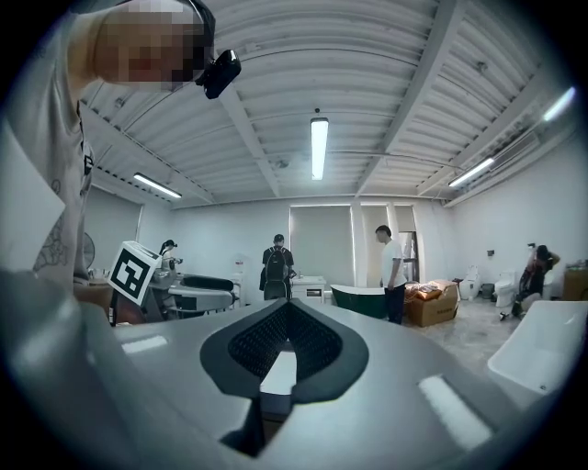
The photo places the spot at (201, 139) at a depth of 1.59 m.
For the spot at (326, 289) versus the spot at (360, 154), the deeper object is the spot at (326, 289).
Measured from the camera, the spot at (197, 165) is 2.16 m away.
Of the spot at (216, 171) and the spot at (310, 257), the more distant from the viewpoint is the spot at (310, 257).
